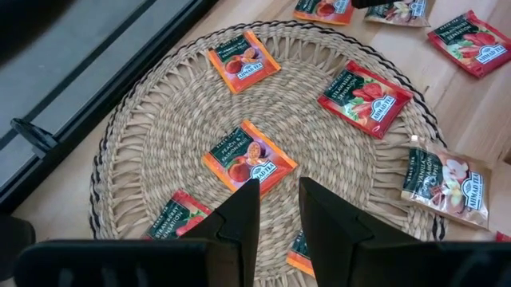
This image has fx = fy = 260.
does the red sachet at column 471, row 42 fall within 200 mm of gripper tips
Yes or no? No
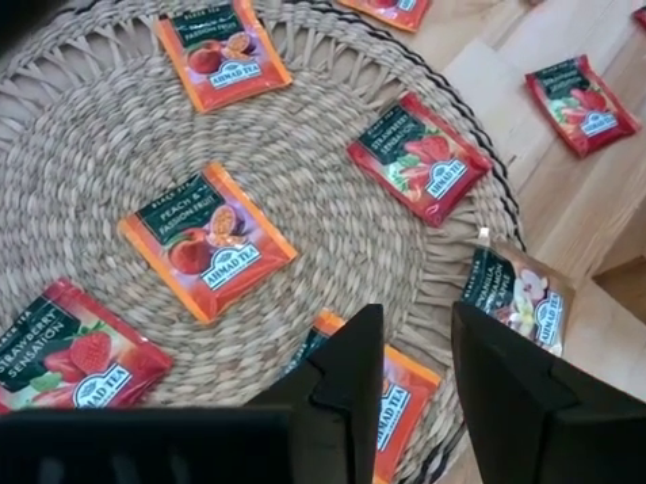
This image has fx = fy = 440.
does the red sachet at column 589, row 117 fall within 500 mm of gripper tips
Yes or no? Yes
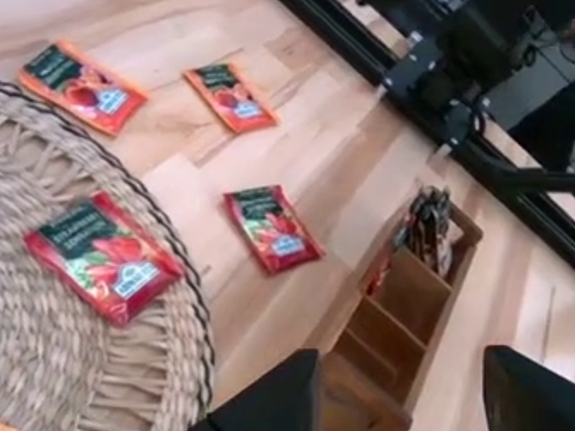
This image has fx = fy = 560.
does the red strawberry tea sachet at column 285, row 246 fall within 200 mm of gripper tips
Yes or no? No
